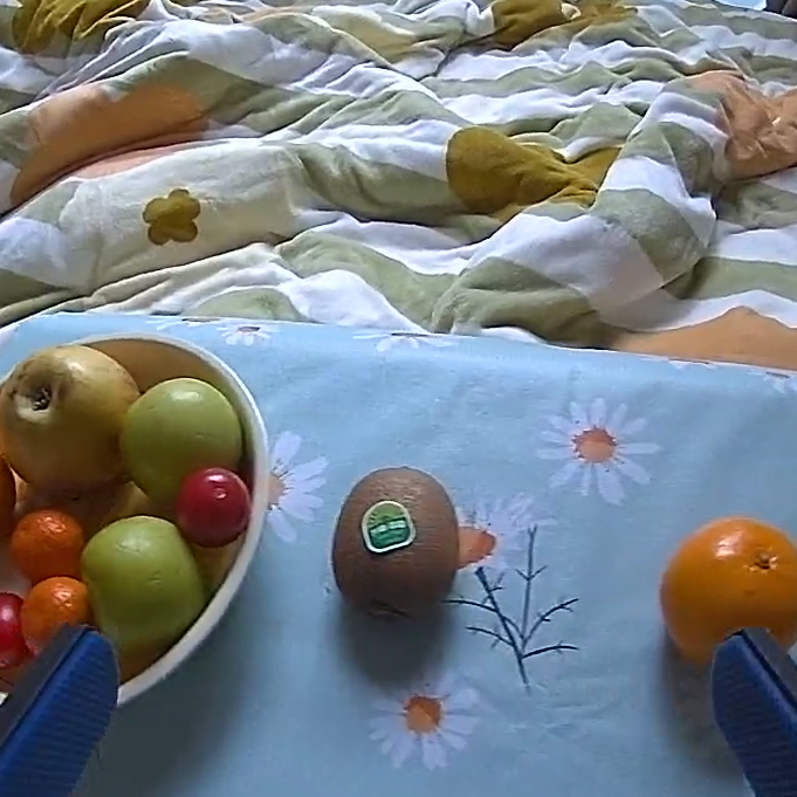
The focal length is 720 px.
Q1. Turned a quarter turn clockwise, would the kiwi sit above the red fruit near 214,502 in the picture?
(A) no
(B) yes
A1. (A) no

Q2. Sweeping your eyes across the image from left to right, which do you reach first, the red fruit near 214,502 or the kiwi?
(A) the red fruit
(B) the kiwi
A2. (A) the red fruit

